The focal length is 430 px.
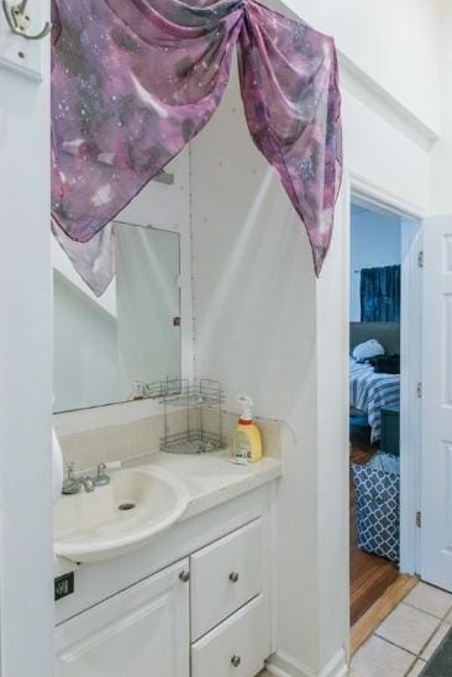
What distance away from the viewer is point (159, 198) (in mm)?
1873

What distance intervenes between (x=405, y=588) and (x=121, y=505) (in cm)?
165

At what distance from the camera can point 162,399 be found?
184 cm

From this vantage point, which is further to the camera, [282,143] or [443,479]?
[443,479]

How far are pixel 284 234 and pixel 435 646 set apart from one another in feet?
6.12

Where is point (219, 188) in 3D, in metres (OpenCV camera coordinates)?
(-0.02, -0.64, 1.85)

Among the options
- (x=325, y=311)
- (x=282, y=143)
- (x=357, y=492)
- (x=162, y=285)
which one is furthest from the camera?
(x=357, y=492)

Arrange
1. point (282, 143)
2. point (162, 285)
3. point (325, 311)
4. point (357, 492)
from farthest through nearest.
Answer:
point (357, 492) > point (162, 285) > point (325, 311) > point (282, 143)

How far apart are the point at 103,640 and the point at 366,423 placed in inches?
154

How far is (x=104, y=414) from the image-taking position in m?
1.65

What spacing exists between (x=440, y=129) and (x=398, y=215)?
0.56m

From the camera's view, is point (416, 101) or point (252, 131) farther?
point (416, 101)

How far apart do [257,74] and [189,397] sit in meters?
1.26

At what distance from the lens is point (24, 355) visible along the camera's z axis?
51cm

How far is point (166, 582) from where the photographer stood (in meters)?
1.27

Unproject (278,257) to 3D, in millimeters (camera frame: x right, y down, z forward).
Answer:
(203, -306, 1636)

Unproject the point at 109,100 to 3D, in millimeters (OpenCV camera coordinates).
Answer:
(-230, -473, 887)

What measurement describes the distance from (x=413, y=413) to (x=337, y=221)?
1.23 metres

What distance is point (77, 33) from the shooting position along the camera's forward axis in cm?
85

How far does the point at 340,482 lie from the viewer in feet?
5.48

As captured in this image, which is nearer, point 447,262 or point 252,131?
point 252,131

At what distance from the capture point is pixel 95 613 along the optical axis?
110 centimetres

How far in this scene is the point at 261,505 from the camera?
5.30 feet
